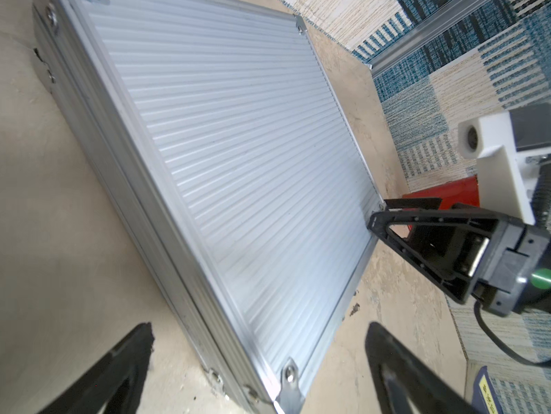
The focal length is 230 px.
(1) Compute the depth of point (x=313, y=288) in camera coordinates.
Solution: Approximately 0.134 meters
(2) So how far is point (x=265, y=310) from point (x=217, y=197)?
Solution: Approximately 0.052 meters
(3) If I'm looking through this camera, how far away is point (x=46, y=343)?
Solution: Approximately 0.097 meters
(4) Find the distance between point (x=341, y=266) and the camera.
Solution: Approximately 0.158 meters
(5) Distance of point (x=25, y=145) from the lens?
Solution: Approximately 0.106 meters
(6) In terms of distance to the camera, which is greater: point (x=80, y=378) or point (x=265, y=310)?
Solution: Point (x=265, y=310)
(7) Give me the range from the camera to point (x=217, y=197).
Solution: Approximately 0.104 meters
(8) So how far is point (x=46, y=343) from point (x=25, y=145)?
Solution: Approximately 0.088 meters
